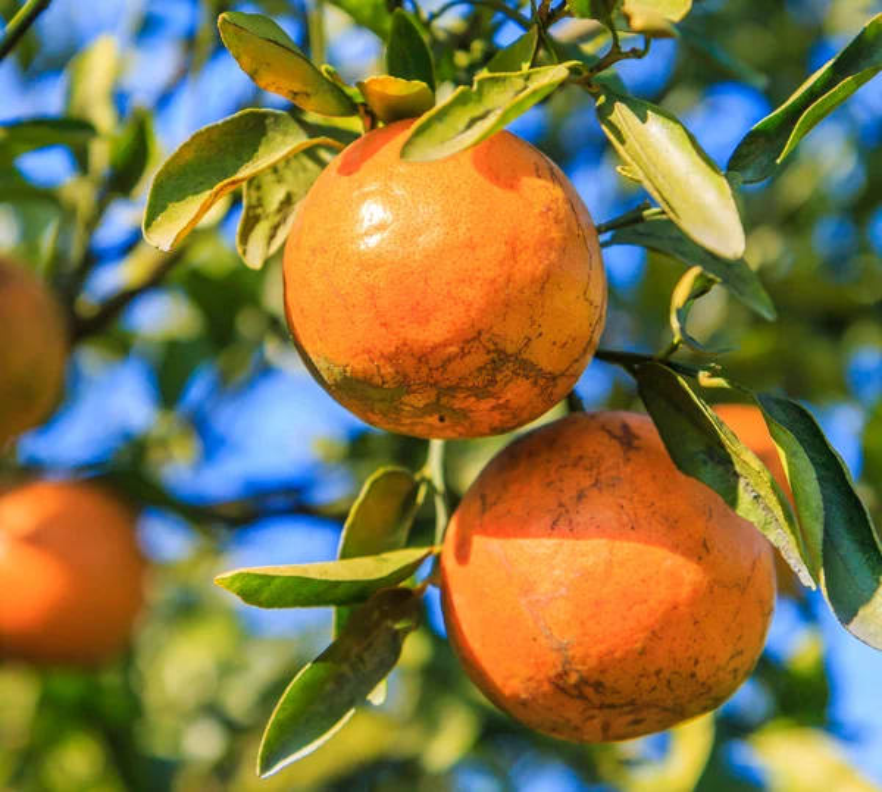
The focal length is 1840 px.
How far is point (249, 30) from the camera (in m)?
0.380
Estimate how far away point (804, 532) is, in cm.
36.8
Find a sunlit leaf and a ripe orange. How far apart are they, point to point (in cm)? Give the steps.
Sunlit leaf: pixel (322, 581), depth ≈ 39.2 cm
Ripe orange: pixel (603, 584), depth ≈ 39.0 cm
Gap in the image plane ≈ 6.0 cm
Depth gap = 39.2 - 39.0 = 0.2 cm
Distance = √(gap in the image plane² + depth gap²) = √(6.0² + 0.2²) = 6.0 cm
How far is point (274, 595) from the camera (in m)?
0.386
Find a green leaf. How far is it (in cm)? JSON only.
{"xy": [721, 460], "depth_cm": 38.8}
